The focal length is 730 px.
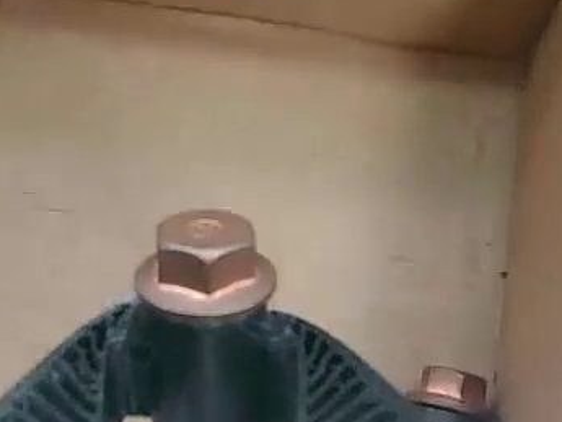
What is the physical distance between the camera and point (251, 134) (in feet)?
0.747

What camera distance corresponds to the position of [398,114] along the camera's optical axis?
223 millimetres

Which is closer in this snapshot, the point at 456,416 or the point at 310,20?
the point at 456,416

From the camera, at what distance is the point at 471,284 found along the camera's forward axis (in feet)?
0.666

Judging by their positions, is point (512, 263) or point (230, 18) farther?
point (230, 18)

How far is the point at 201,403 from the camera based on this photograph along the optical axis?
0.374 feet

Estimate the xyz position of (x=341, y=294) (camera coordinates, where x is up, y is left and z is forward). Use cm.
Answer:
(-2.3, -1.7, 20.6)

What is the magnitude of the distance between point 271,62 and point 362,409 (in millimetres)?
155

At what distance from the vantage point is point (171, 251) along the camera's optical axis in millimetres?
108

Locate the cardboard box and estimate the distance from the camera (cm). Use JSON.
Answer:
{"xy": [250, 139], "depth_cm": 22.7}

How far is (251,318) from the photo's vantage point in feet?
0.364

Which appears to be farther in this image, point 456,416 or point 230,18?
point 230,18

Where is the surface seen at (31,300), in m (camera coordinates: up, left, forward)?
(-0.026, 0.073, 0.218)

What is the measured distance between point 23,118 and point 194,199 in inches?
2.57

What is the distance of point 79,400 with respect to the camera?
0.101m

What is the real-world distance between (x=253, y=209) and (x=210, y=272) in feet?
0.369

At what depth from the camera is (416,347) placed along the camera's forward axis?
199 mm

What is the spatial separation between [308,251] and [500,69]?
0.083m
